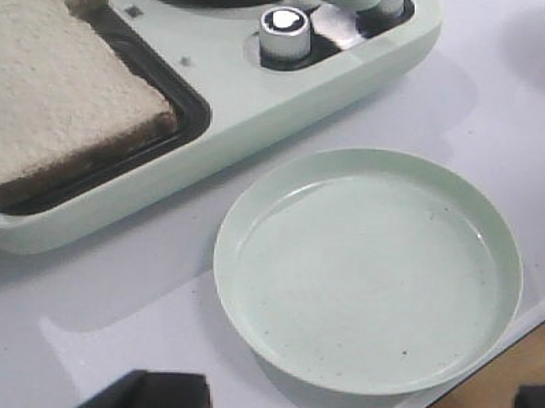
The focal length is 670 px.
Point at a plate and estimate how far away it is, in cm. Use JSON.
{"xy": [368, 269], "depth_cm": 41.7}
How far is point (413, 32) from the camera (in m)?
0.477
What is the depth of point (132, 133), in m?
0.384
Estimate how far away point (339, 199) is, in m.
0.448
